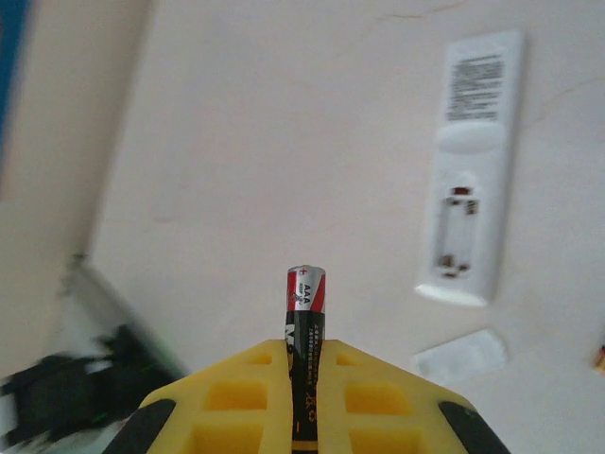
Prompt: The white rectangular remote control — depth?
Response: 0.241 metres.

